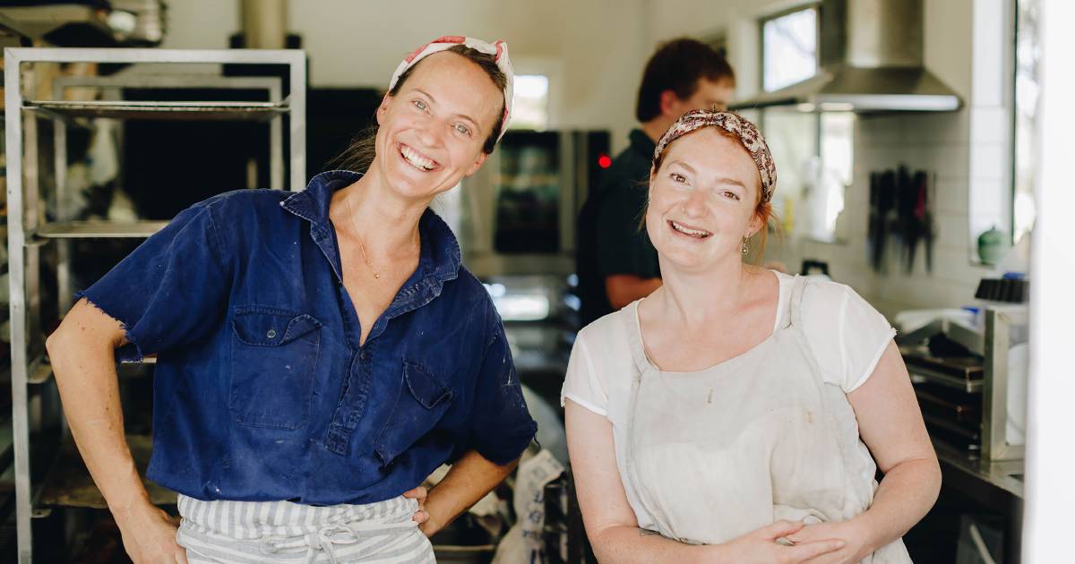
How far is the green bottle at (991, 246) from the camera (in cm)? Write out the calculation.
Edge pixels: (993, 226), (993, 266)
Actual size ~ 14.3 cm
Size in pixels = 266 - 226 = 40 px
Focal length ~ 990 px
Distance from the camera = focal length * actual size / size in pixels = 990 * 14.3 / 40 = 353.9 cm
